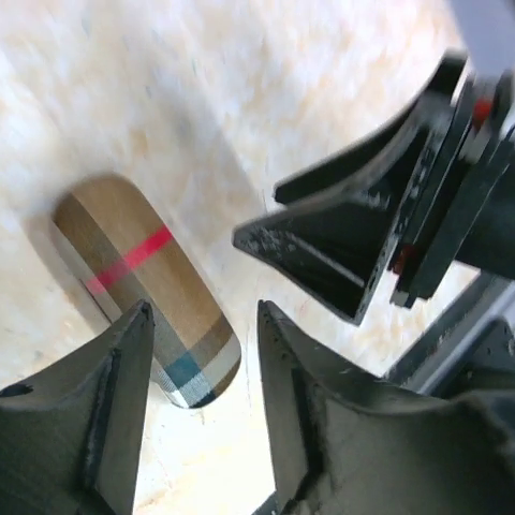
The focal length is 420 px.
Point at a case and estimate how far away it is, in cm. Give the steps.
Position in the image: (138, 268)
Edge pixels: (74, 187), (222, 392)
Apparent size = √((222 - 74)² + (392 - 187)²) = 253 px
Actual size ≈ 15.2 cm
Distance = focal length · actual size / apparent size = 420 · 15.2 / 253 = 25.2 cm
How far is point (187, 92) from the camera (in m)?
0.301
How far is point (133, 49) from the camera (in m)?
0.285
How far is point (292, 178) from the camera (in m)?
0.262
